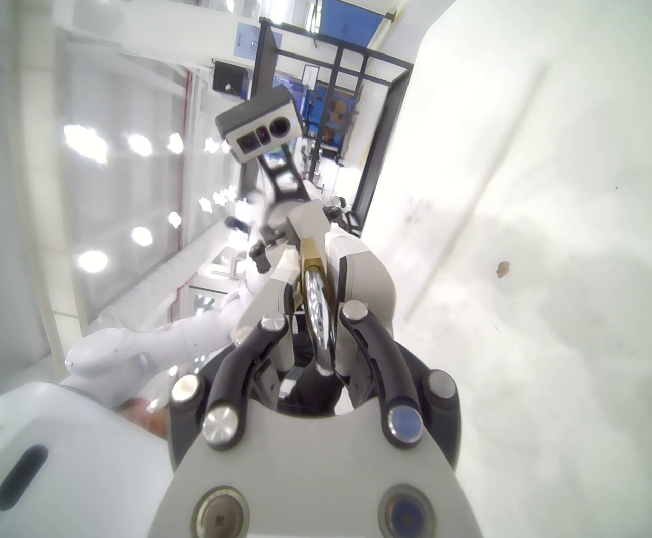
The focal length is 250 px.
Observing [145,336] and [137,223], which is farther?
[137,223]

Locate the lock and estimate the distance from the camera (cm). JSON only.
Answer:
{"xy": [309, 262], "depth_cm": 11.4}

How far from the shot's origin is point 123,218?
3990mm

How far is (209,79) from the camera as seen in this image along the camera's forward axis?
4.12 m

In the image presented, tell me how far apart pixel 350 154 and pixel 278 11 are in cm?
246.2

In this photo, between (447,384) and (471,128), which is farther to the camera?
(471,128)

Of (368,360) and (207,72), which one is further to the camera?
(207,72)

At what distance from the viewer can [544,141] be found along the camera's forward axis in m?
0.18

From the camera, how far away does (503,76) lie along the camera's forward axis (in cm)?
22.9

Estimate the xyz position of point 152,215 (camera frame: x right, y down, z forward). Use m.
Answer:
(-3.196, -0.785, 4.568)

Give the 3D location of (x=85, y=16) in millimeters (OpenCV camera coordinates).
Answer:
(-3121, -3195, 2785)

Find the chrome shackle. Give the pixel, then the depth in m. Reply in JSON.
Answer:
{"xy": [318, 306], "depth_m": 0.103}

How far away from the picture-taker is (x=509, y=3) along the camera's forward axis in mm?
225

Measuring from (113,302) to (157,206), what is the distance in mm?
1910

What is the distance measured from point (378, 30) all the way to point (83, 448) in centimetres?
457.6

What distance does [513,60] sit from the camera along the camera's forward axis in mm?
217

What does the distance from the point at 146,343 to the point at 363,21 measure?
4.47 metres

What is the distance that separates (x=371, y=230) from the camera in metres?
0.54

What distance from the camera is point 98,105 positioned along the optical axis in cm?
317.4
